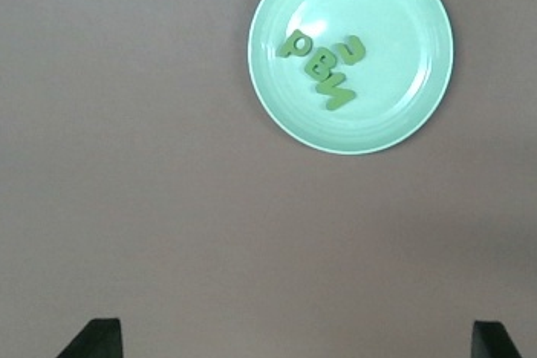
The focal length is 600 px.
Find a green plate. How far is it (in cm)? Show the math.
Position in the image: (351, 48)
Opposite edges: (248, 51), (452, 51)
Size in pixels = 452 - 248 = 204 px
True size ≈ 20.0 cm
Depth = focal length * true size / size in pixels = 600 * 20.0 / 204 = 58.8 cm
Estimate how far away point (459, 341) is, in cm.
63.4
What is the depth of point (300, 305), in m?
0.636
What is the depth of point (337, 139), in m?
0.596
